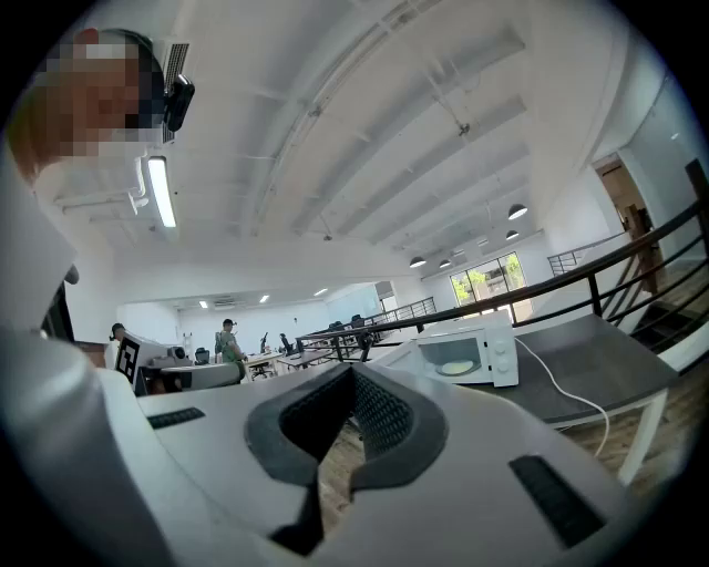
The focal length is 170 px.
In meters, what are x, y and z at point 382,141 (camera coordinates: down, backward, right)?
(-2.263, -2.196, 0.453)

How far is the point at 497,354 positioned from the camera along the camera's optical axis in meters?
0.49

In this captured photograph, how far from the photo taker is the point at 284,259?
13.231 ft

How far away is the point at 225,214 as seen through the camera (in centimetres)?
274.5

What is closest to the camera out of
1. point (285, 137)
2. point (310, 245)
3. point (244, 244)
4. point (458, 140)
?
point (285, 137)

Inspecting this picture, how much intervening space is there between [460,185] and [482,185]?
2.466ft

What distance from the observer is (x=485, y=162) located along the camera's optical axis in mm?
2962

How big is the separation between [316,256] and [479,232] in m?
6.46

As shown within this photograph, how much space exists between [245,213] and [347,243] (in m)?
3.15

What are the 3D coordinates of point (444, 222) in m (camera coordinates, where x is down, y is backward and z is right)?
(-2.136, -5.321, 3.194)

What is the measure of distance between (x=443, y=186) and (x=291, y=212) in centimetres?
402.7

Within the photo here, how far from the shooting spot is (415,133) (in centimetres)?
230.4

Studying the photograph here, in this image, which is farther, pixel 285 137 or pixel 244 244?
pixel 244 244

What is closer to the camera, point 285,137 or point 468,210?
point 285,137

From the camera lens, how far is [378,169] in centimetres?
307.9

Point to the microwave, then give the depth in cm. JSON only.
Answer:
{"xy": [466, 352], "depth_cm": 75.7}

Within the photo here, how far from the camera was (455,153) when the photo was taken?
261.7cm

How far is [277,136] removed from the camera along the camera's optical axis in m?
1.69
